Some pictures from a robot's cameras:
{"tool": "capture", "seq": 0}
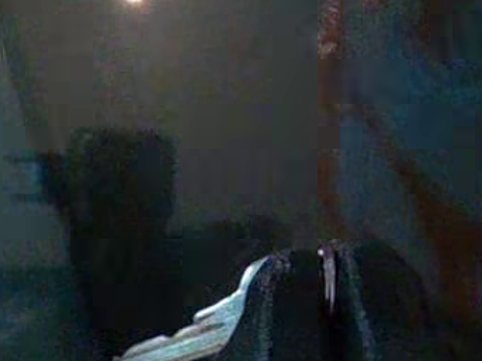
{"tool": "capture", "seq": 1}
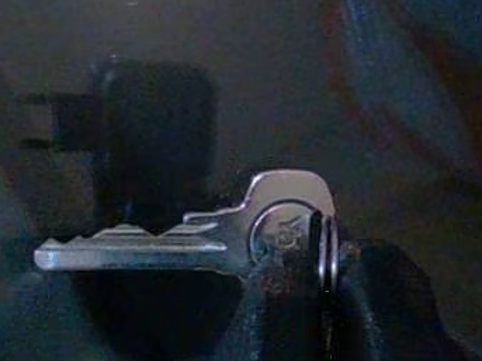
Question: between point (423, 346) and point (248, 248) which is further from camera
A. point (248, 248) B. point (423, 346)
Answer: A.

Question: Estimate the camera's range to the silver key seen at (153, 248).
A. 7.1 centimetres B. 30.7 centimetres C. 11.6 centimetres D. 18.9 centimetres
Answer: C.

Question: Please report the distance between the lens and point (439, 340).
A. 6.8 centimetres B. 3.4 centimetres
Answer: A.

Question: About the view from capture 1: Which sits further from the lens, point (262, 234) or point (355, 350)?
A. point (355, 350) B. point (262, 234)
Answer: B.

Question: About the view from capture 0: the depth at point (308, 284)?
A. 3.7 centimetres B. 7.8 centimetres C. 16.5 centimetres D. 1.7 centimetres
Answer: B.

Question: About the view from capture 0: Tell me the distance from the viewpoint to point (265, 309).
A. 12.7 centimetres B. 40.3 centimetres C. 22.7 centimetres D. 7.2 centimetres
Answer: D.

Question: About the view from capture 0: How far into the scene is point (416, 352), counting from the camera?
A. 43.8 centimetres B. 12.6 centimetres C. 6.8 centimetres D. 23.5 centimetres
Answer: C.

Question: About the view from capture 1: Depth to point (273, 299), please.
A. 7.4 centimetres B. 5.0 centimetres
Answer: A.

